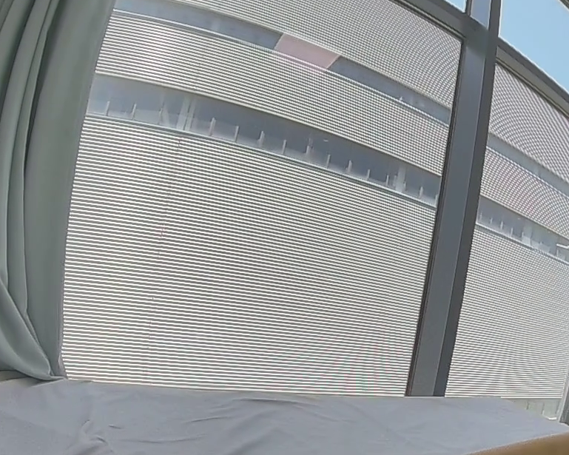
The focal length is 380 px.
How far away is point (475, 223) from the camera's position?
149.5cm

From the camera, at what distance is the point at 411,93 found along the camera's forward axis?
1.571 m

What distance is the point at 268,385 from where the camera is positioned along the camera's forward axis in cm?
121.1

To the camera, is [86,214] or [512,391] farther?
[512,391]

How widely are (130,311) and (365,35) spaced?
131.6cm

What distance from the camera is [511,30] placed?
1769 mm

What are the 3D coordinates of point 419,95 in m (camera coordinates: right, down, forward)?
(0.534, -0.576, 1.585)

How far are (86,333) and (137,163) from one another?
50.3 cm

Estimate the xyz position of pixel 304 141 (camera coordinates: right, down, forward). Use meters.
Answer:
(0.063, -0.296, 1.371)

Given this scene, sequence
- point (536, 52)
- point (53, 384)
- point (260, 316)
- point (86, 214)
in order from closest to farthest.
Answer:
point (53, 384)
point (86, 214)
point (260, 316)
point (536, 52)

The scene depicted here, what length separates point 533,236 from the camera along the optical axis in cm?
161.3

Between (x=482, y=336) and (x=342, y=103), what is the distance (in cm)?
109.6

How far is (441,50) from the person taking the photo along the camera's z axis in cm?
167.1

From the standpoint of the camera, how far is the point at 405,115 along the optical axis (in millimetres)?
1545

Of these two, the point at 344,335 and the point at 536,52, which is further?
the point at 536,52

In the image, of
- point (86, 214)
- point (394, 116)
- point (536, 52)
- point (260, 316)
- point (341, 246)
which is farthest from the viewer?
point (536, 52)

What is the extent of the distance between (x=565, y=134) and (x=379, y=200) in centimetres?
131.6

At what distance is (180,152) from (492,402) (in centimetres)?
142.7

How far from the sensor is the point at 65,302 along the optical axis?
103.0 cm

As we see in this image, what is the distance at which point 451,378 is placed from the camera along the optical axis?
1355mm

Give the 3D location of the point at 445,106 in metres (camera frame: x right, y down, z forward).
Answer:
(0.674, -0.565, 1.633)

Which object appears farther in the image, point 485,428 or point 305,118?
point 305,118

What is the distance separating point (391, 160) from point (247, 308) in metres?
0.788
